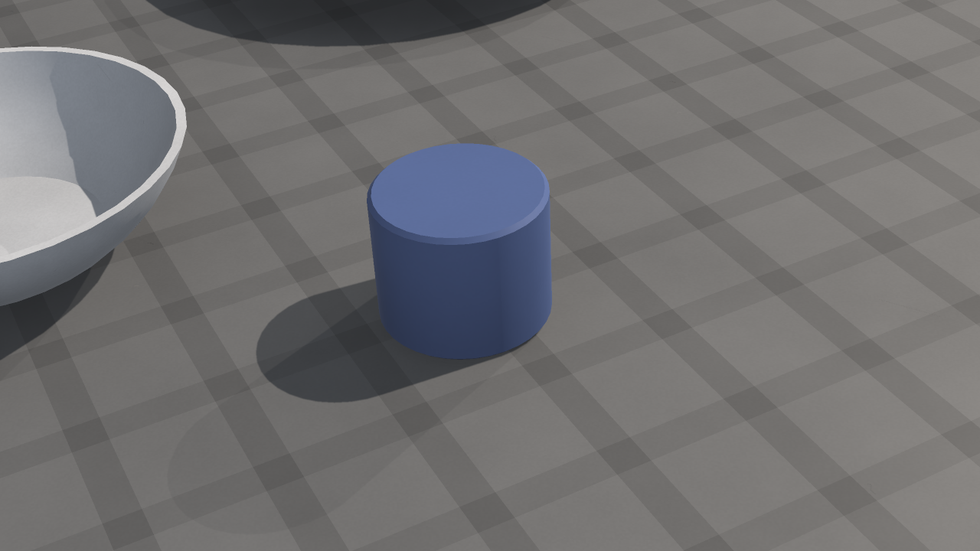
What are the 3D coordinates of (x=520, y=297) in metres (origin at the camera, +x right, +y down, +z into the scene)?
(0.008, 0.006, 0.379)

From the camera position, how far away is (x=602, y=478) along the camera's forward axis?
34.8cm

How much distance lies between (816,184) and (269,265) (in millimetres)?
172

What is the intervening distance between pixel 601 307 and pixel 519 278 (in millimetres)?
37

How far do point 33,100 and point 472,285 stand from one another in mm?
187

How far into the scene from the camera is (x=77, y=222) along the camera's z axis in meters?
0.44

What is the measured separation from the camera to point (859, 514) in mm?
334

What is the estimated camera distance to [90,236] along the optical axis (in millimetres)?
385

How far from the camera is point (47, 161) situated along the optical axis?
0.47 meters

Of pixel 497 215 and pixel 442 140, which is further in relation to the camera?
pixel 442 140

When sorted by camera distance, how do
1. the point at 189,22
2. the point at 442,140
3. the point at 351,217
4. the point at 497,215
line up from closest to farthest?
the point at 497,215 < the point at 351,217 < the point at 442,140 < the point at 189,22

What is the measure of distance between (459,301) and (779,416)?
87mm

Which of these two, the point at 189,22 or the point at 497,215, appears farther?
the point at 189,22

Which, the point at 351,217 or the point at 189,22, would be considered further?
the point at 189,22

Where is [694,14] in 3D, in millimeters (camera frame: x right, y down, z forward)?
(79, -101, 548)

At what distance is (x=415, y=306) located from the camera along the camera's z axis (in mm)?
378

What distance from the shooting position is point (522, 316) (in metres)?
0.38

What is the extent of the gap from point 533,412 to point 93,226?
128mm

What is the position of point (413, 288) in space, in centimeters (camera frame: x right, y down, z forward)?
(-2.0, 0.3, 37.5)

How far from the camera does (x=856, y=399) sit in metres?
0.37

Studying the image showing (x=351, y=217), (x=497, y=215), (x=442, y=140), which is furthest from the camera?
(x=442, y=140)

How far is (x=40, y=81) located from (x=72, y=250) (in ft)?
0.36

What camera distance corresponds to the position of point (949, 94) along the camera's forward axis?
1.609 feet
